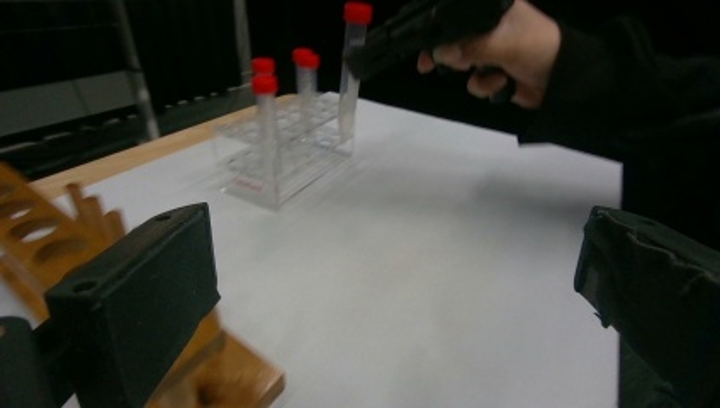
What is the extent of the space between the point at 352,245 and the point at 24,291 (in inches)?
9.47

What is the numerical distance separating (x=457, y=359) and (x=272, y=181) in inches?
8.94

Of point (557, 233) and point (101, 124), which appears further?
point (101, 124)

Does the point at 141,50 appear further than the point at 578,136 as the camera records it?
Yes

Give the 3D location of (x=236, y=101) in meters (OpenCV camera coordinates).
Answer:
(-0.830, -0.697, 2.479)

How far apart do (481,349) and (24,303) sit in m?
0.309

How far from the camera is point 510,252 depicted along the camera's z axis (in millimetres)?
337

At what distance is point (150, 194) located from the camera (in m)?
0.389

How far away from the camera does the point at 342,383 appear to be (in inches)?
8.87

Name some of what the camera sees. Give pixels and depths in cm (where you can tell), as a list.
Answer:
- tube (348,101): 34.0 cm
- clear rack (284,160)

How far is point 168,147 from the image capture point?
0.530m

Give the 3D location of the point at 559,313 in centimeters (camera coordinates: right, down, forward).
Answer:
(15.0, 8.2, 27.7)

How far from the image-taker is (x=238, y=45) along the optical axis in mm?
2549

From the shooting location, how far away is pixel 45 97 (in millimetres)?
1402

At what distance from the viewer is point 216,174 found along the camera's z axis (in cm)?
43.3

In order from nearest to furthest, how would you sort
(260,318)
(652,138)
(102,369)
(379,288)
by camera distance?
(102,369)
(260,318)
(379,288)
(652,138)

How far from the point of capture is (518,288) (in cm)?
29.9

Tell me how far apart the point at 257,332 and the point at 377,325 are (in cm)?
8.4
